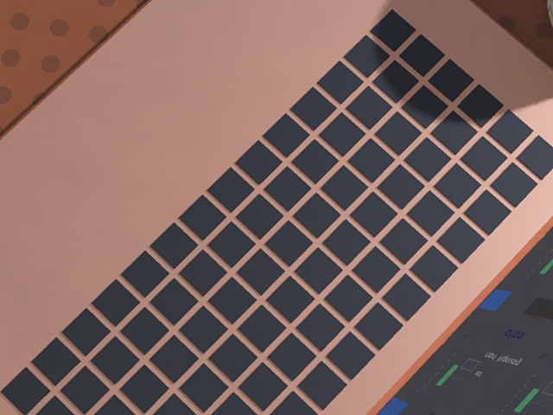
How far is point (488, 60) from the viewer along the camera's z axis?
69.0cm

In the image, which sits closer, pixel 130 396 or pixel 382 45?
pixel 130 396

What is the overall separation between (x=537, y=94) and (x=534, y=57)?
0.02 m

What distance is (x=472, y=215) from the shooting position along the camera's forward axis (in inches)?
26.19

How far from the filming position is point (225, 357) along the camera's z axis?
644 millimetres

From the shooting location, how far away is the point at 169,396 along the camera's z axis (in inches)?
25.18

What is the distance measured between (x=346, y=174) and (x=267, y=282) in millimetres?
65

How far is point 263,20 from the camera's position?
27.38 inches

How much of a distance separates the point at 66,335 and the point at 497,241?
0.20 m

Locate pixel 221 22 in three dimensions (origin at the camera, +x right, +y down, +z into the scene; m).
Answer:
(-0.027, -0.091, 0.695)

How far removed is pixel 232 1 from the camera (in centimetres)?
69.8

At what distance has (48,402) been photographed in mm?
637

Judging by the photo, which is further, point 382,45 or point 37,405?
point 382,45

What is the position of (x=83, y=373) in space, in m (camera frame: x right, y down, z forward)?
(-0.088, 0.075, 0.641)

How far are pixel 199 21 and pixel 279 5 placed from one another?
4.0 cm

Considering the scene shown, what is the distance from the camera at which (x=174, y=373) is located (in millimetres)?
642

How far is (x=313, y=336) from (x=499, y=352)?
94mm

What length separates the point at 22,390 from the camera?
0.64 metres

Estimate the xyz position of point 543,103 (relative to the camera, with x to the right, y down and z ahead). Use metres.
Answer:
(0.129, -0.050, 0.684)

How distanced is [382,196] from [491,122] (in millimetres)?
65
